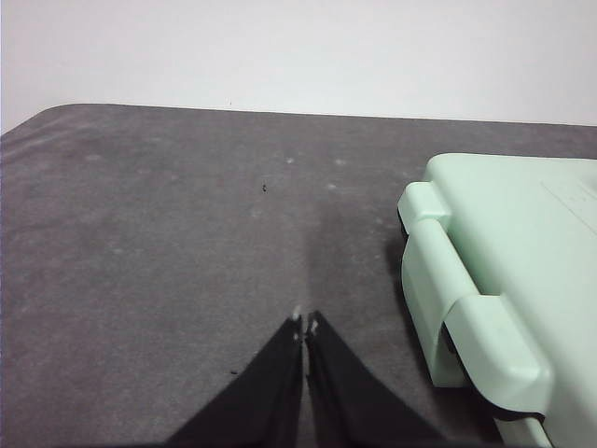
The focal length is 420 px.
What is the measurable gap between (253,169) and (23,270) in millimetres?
253

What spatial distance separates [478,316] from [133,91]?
63.8 centimetres

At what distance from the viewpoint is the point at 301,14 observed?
0.622 meters

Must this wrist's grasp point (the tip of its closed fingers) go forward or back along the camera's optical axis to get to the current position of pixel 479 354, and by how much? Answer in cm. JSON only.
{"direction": "forward", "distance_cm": 6.2}

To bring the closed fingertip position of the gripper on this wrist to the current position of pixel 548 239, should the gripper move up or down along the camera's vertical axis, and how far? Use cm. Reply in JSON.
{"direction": "up", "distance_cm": 2.1}

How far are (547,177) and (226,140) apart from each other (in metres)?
0.396

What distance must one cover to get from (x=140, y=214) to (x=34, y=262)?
9.7 cm

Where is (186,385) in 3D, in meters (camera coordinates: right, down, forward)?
(-0.069, 0.093, 0.245)

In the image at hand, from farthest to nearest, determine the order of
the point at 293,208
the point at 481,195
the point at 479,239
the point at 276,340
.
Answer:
the point at 293,208
the point at 481,195
the point at 479,239
the point at 276,340

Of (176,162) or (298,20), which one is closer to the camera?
(176,162)

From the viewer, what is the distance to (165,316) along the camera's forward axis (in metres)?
0.290

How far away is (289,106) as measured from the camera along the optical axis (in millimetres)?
692

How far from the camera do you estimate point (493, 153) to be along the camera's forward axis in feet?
1.924

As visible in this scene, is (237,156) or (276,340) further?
(237,156)

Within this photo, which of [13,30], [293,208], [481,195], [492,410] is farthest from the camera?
[13,30]

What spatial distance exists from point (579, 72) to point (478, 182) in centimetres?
54.4

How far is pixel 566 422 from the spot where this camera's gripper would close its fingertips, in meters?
0.116

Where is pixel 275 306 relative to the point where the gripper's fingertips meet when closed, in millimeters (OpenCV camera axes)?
(-23, 30, 182)

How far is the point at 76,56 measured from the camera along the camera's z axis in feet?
2.091

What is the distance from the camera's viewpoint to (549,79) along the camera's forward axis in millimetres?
687

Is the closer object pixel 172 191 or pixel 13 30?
pixel 172 191

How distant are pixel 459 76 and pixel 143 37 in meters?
0.489

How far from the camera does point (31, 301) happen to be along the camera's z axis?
0.296 meters

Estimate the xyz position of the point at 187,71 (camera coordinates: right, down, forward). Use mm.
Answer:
(-181, -236, 656)

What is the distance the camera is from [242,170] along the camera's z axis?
0.495 m

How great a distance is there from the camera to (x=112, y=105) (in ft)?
2.219

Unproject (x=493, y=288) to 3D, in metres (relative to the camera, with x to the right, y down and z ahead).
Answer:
(0.096, 0.033, 0.216)
